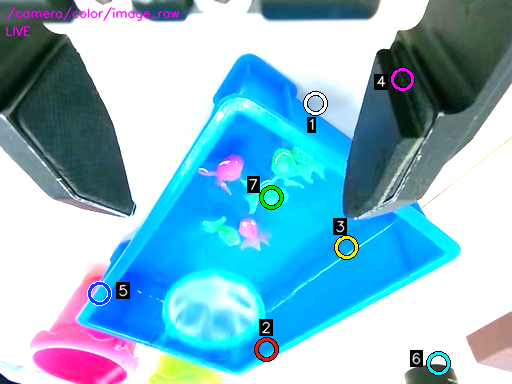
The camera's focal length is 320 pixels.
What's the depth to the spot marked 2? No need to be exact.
33 centimeters
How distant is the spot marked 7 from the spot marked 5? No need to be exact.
18 centimeters
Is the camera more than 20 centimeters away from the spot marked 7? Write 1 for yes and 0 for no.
1
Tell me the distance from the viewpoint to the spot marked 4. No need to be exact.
6 centimeters
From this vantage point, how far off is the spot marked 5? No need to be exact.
29 centimeters
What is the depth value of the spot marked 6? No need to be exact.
50 centimeters
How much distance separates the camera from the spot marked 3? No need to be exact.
30 centimeters
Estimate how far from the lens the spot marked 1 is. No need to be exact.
23 centimeters
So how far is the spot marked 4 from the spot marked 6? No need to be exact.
59 centimeters
